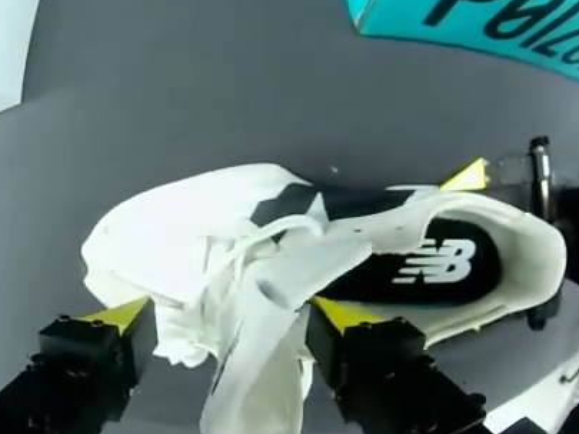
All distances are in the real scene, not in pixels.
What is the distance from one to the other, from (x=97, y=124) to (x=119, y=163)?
0.041 meters

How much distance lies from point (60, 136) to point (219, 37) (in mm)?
162

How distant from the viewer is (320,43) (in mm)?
208

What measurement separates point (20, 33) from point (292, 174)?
30.9cm

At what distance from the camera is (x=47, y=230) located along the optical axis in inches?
7.93

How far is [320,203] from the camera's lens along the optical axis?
0.496ft

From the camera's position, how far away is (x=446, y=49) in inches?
8.48

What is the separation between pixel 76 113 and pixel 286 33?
190 mm

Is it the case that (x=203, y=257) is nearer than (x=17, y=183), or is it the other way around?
(x=203, y=257)

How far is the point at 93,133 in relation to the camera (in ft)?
0.656

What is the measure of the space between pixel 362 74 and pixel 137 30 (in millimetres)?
192

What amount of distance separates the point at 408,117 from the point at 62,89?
299mm

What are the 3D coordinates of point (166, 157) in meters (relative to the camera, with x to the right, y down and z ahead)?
(-0.090, -0.043, 0.206)

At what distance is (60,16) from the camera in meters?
0.188

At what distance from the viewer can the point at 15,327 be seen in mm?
203

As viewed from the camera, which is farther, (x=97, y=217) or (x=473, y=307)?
(x=97, y=217)

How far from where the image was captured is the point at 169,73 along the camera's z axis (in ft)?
0.662

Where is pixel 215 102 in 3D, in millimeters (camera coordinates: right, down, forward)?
(-53, -85, 206)

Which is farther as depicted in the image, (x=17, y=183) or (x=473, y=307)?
(x=17, y=183)

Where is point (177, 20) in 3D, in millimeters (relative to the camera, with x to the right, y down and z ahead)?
(-87, -163, 199)

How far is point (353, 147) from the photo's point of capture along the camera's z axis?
0.704 ft
